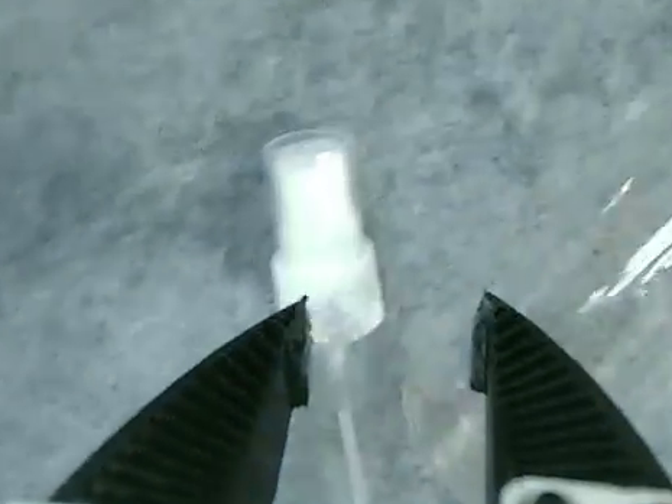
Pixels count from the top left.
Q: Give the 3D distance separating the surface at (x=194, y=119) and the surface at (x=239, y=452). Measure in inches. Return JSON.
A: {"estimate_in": 3}
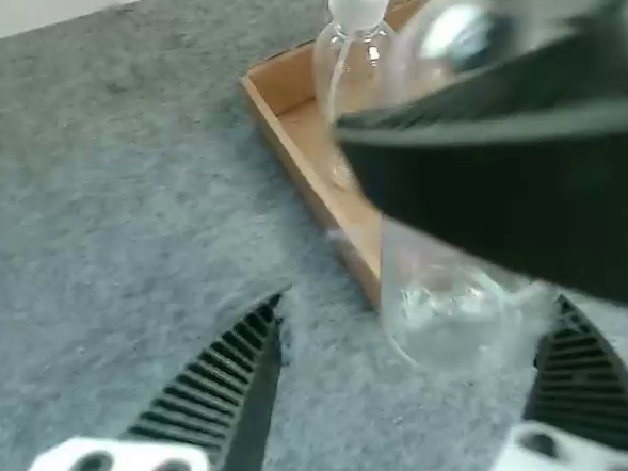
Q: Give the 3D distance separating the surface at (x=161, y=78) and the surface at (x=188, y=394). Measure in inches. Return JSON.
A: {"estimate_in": 12}
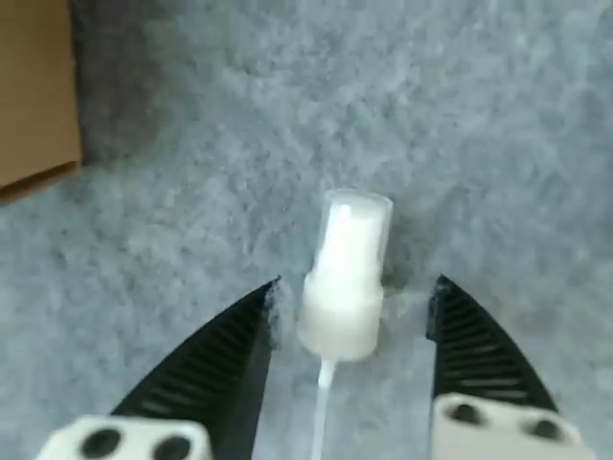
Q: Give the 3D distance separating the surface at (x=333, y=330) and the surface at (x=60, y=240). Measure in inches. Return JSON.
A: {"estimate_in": 4}
